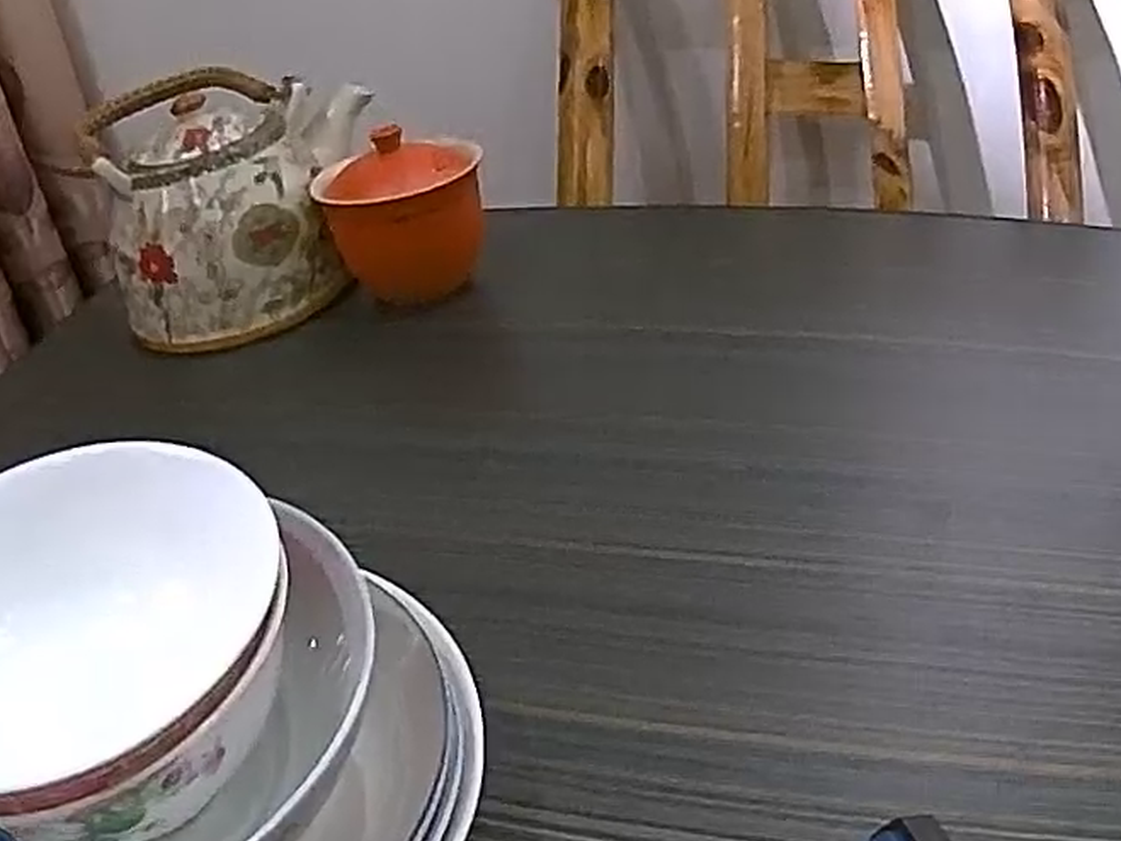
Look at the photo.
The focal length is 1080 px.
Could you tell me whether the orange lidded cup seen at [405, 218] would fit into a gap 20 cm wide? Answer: Yes.
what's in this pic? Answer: A dark wood-grain table with stacked bowls and plates at the lower left, a floral teapot and an orange lidded pot at the back, and wooden chair parts behind it.
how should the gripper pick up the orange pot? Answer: Grip the body gently, keep it upright so the lid stays on.
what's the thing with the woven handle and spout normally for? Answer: It's for brewing and pouring tea.
